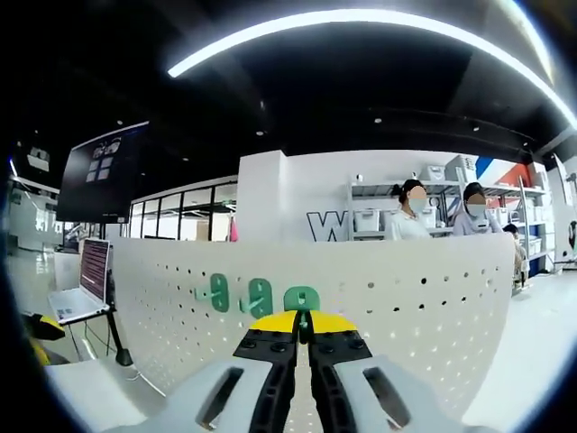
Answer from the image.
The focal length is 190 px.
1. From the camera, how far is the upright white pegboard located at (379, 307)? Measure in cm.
15
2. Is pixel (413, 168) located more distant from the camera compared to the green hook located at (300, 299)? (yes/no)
Yes
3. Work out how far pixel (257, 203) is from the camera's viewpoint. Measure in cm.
272
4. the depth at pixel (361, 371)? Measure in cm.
5
